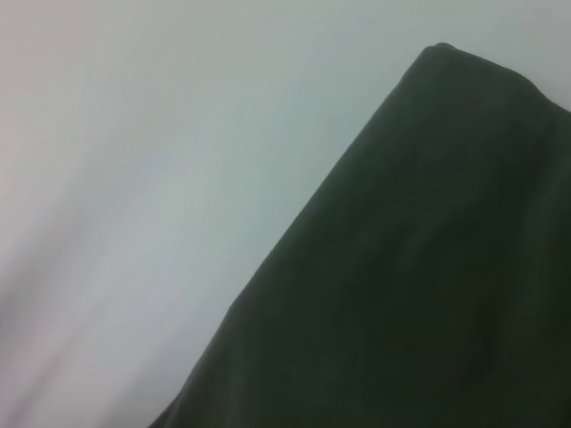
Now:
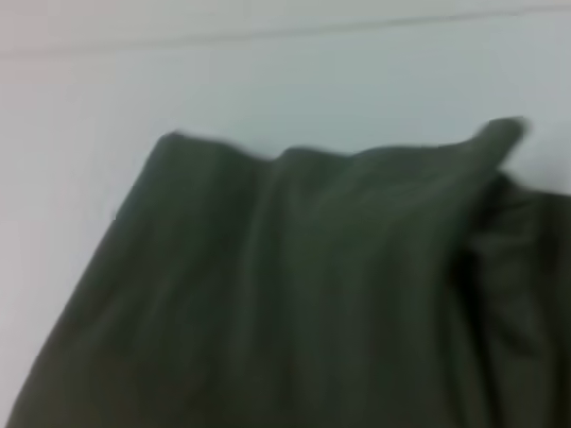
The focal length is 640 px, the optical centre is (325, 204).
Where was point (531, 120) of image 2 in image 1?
out of view
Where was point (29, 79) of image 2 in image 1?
out of view
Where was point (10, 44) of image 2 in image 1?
out of view
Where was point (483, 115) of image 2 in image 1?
out of view
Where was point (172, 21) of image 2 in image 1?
out of view
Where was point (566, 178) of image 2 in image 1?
out of view
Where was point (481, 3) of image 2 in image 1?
out of view
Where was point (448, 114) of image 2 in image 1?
out of view
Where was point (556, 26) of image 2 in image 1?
out of view
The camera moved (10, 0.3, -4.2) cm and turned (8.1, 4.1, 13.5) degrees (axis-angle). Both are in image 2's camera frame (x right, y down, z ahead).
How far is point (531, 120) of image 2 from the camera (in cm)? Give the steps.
In image 1: out of view, so can't triangulate
Estimated depth ~ 30.1 cm
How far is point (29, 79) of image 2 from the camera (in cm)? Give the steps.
In image 1: out of view, so can't triangulate
Estimated depth ~ 55.7 cm
